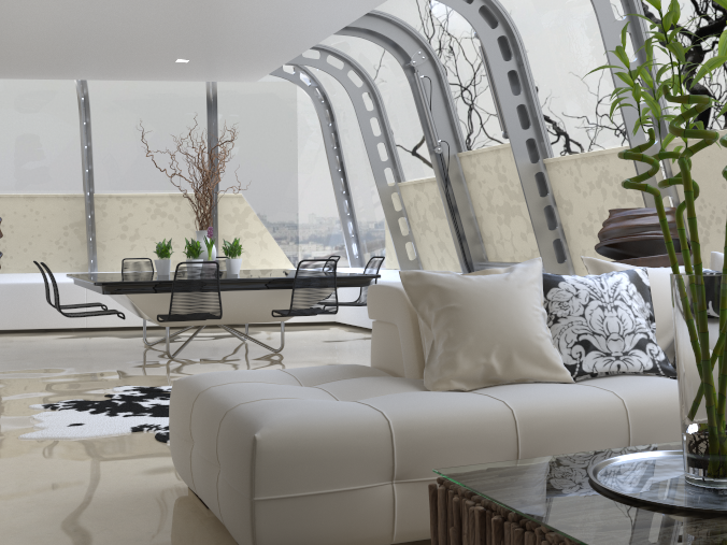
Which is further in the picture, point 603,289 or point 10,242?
point 10,242

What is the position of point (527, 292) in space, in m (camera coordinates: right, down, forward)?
(0.65, 0.08, 3.77)

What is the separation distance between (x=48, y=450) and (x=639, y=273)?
10.0ft

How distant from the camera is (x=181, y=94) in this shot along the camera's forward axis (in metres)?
11.8

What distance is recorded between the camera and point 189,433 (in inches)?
149

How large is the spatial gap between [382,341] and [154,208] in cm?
843

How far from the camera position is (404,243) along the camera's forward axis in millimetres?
10945

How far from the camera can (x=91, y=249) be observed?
12305mm

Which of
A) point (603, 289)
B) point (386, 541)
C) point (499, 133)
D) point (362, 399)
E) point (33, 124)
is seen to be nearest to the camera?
point (386, 541)

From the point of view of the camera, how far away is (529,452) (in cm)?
325

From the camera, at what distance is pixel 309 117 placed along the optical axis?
1220cm

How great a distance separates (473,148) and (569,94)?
5.84 ft

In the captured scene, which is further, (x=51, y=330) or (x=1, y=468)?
(x=51, y=330)

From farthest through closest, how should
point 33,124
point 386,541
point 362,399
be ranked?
point 33,124 → point 362,399 → point 386,541

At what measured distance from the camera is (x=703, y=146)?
7.58ft

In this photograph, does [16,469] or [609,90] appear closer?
[16,469]

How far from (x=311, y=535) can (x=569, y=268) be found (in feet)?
18.3

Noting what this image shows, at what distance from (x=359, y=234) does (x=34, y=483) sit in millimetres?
8622

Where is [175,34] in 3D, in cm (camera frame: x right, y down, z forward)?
(-165, -209, 836)

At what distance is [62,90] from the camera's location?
11635mm

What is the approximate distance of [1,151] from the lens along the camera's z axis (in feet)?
38.9

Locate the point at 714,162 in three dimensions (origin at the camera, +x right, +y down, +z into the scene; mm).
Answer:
(2306, -720, 6182)

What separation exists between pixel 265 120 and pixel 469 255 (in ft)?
12.8
